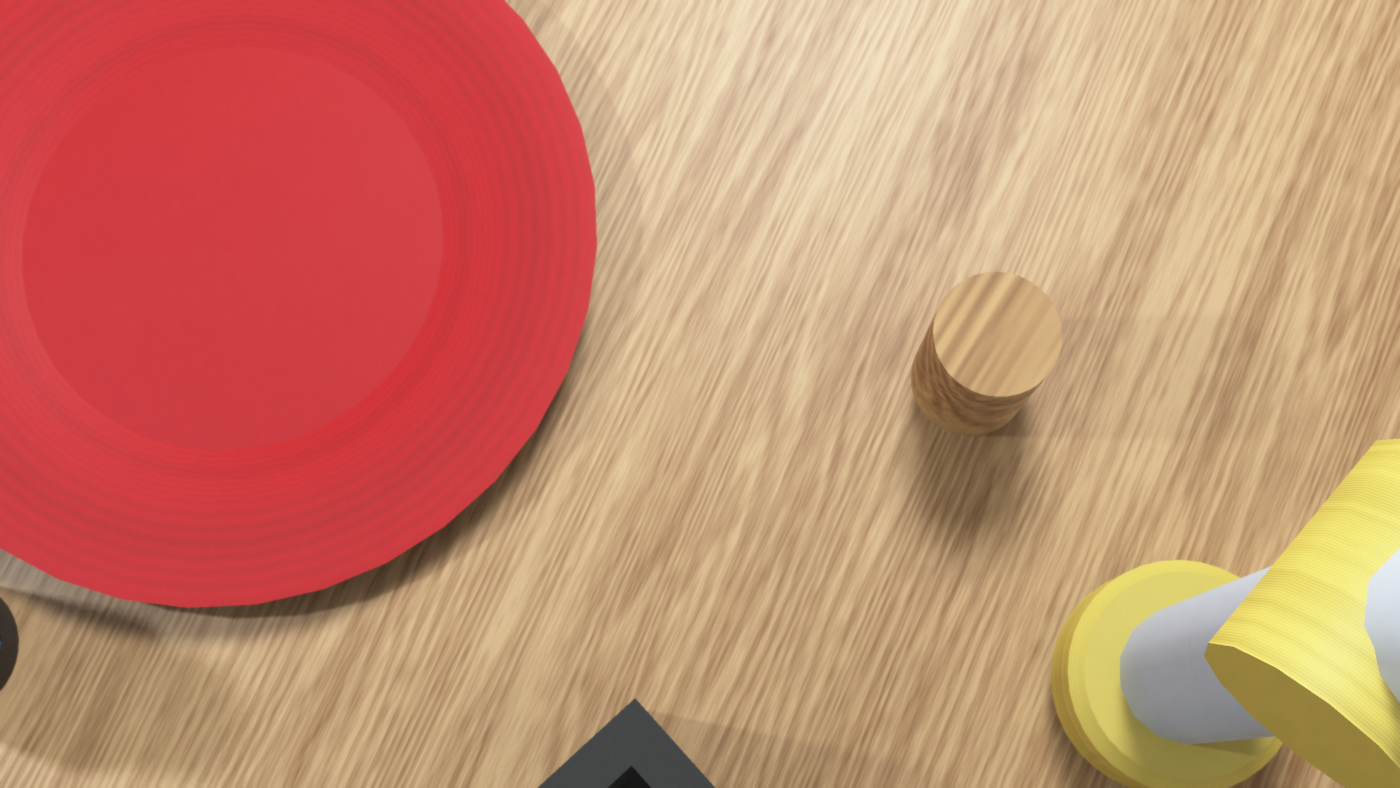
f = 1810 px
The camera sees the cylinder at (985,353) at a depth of 526 mm.
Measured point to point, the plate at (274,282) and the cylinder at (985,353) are 231 mm apart.
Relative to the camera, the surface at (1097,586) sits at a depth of 571 mm.
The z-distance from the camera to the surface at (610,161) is 601 mm.
